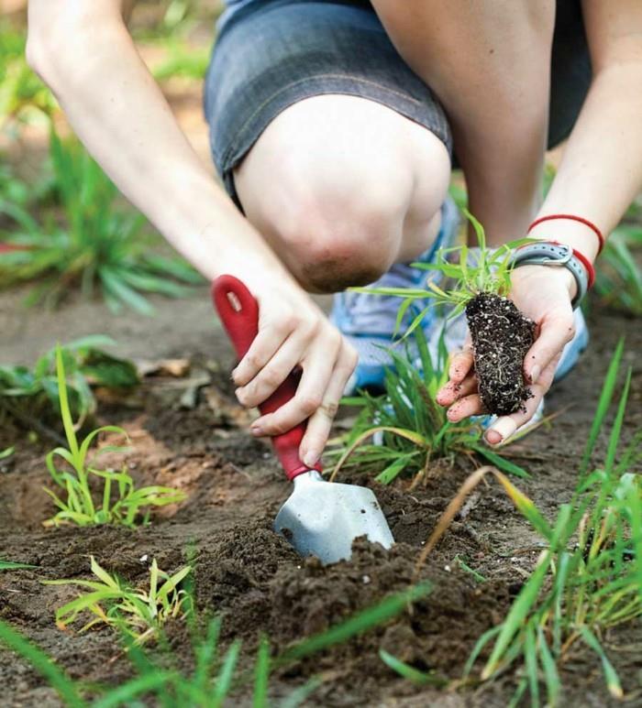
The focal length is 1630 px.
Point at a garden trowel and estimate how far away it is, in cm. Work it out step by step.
Pixel: (311, 495)
Edges: (217, 278), (349, 556)
Apparent span = sqrt((349 - 217)^2 + (556 - 278)^2) = 308 px
True span: about 24.1 cm
Distance = focal length * true span / apparent span = 1630 * 24.1 / 308 = 127.5 cm
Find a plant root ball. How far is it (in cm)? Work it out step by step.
Pixel: (500, 352)
Edges: (492, 293), (507, 414)
Apparent span = sqrt((507 - 492)^2 + (414 - 293)^2) = 122 px
True span: about 9.6 cm
Distance = focal length * true span / apparent span = 1630 * 9.6 / 122 = 128.3 cm
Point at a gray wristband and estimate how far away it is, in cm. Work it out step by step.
Pixel: (556, 261)
Edges: (522, 246), (588, 281)
Apparent span = sqrt((588 - 522)^2 + (281 - 246)^2) = 75 px
True span: about 6.2 cm
Distance = focal length * true span / apparent span = 1630 * 6.2 / 75 = 134.7 cm
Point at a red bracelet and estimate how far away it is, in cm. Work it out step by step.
Pixel: (573, 220)
Edges: (536, 219), (603, 235)
Apparent span = sqrt((603 - 536)^2 + (235 - 219)^2) = 69 px
True span: about 5.8 cm
Distance = focal length * true span / apparent span = 1630 * 5.8 / 69 = 137.0 cm
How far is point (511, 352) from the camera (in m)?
1.283
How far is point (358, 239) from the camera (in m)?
1.453
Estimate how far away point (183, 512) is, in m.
1.504
